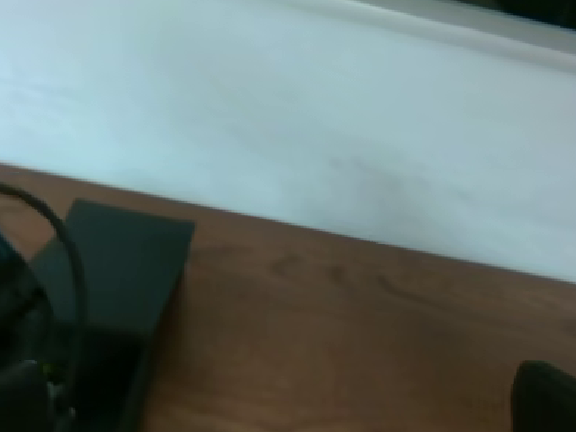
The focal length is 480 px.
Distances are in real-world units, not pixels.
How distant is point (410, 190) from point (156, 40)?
0.43 metres

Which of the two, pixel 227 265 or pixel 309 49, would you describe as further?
pixel 227 265

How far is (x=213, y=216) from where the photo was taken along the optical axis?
803mm

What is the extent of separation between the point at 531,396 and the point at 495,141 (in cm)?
65.4

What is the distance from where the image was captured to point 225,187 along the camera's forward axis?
790 millimetres

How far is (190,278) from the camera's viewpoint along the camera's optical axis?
2.354 feet

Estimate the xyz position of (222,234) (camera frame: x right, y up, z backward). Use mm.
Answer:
(-108, -30, -780)

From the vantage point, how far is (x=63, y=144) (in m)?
0.76

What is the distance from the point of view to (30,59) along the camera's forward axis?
0.66 m

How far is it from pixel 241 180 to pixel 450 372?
43.1cm

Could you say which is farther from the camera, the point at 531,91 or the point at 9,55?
the point at 9,55

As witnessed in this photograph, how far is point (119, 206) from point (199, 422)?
1.230 feet

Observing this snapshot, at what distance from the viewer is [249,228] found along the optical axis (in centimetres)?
79.9

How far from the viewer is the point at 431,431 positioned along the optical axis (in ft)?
2.08

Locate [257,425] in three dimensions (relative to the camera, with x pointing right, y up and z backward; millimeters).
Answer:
(-38, -265, -598)

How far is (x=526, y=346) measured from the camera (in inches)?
29.47

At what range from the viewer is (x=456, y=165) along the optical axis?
28.10 inches

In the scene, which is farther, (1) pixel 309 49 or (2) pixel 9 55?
(2) pixel 9 55

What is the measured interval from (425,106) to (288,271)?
0.32 meters

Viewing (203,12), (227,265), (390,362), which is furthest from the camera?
(227,265)

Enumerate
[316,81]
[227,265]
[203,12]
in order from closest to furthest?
[203,12], [316,81], [227,265]

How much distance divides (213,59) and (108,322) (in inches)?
14.37

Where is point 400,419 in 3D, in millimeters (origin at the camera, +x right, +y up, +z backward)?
(150, -273, -637)
